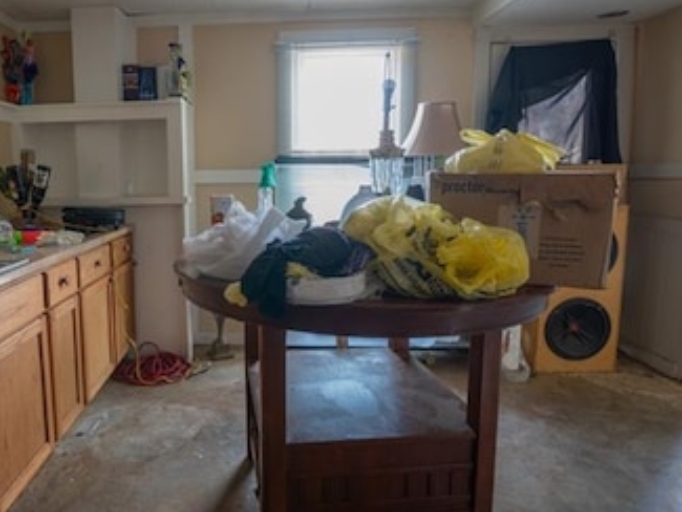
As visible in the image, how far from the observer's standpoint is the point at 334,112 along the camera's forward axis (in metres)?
3.11

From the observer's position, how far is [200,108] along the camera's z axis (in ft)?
9.72

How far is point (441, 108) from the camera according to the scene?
8.91 ft

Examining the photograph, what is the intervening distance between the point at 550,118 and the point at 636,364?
5.29ft

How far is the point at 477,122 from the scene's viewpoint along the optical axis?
3286 millimetres

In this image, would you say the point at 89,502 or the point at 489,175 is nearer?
the point at 489,175

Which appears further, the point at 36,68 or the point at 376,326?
the point at 36,68

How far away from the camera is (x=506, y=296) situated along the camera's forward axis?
1.28m

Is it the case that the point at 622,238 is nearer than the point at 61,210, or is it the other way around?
the point at 61,210

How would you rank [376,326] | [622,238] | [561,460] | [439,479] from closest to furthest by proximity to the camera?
1. [376,326]
2. [439,479]
3. [561,460]
4. [622,238]

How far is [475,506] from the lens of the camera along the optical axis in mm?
1590

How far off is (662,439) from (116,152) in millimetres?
3184

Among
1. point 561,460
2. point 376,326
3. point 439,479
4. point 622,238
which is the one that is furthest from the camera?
point 622,238

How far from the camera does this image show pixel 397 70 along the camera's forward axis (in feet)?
10.3

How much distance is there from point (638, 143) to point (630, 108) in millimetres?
239

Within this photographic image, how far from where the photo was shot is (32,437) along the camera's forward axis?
165 cm

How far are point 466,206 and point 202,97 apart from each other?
7.30 ft

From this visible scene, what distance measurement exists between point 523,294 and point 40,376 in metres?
1.71

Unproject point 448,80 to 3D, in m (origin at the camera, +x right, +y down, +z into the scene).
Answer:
(0.64, -1.17, 3.18)

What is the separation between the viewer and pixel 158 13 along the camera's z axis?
2744 mm

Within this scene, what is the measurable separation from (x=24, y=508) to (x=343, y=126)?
104 inches

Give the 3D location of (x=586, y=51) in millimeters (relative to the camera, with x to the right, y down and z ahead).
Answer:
(1466, -1311, 3213)

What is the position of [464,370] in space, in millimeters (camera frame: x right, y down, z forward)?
(683, 668, 3125)
